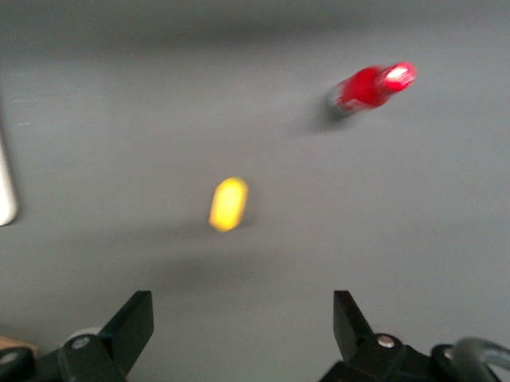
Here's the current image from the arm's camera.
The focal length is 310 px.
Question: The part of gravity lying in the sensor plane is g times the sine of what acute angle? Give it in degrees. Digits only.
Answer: 10

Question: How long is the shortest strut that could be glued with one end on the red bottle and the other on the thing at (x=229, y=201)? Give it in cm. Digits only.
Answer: 17.9

